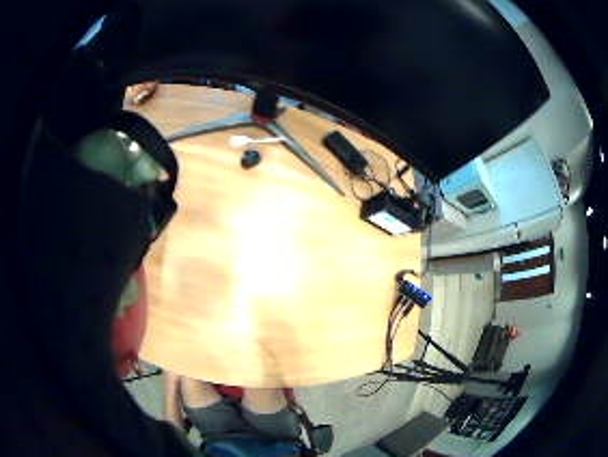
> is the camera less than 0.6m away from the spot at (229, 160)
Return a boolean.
true
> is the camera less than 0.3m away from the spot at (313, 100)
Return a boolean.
true
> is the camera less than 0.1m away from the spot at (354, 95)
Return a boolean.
false
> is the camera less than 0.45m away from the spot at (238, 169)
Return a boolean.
true
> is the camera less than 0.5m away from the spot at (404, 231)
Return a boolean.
true
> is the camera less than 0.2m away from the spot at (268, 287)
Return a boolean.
false
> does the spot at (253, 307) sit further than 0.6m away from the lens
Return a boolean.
false
